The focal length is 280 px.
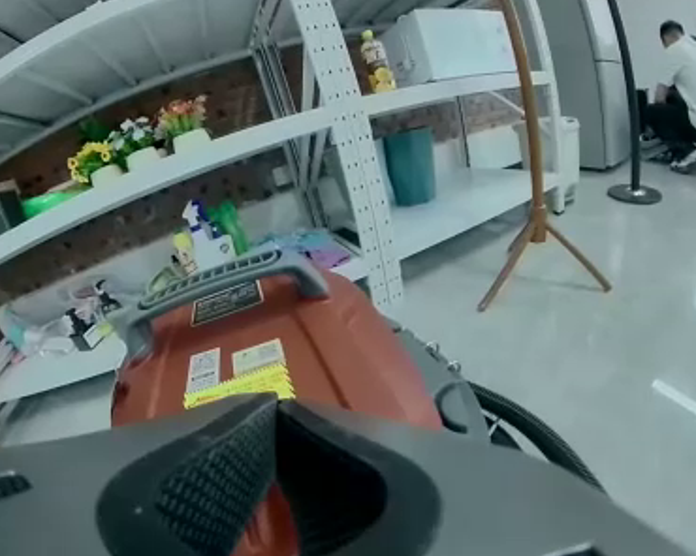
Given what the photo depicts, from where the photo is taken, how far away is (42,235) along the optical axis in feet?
1.435

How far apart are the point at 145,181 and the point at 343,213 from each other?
2.989 feet

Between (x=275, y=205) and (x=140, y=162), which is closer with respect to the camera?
(x=140, y=162)

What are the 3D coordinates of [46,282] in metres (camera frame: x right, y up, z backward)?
(-1.485, -0.048, -0.928)

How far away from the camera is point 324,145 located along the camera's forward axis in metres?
0.998

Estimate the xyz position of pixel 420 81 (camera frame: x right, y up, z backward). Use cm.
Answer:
(27.3, 65.9, -86.1)

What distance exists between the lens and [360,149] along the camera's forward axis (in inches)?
27.75

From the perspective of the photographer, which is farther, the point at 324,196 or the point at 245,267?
the point at 324,196

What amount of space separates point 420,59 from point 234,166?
88.1 cm

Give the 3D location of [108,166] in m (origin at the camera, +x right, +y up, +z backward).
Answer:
(-0.740, 0.355, -0.652)

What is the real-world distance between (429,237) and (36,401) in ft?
5.392

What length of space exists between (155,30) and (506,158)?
204.4cm

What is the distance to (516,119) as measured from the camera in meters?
1.763

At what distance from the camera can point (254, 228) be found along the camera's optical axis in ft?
4.165

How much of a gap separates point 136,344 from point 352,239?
40.88 inches

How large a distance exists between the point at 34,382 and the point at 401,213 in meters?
1.432

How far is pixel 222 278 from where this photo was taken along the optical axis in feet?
0.553

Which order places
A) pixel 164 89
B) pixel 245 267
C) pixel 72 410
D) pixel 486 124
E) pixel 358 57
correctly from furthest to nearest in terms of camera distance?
1. pixel 486 124
2. pixel 358 57
3. pixel 164 89
4. pixel 72 410
5. pixel 245 267

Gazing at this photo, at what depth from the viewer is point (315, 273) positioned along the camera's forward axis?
194mm

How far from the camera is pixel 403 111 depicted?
4.628 feet

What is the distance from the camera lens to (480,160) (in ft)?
5.524

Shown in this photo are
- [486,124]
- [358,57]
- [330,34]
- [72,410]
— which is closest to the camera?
[330,34]

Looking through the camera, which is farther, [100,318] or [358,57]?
[358,57]
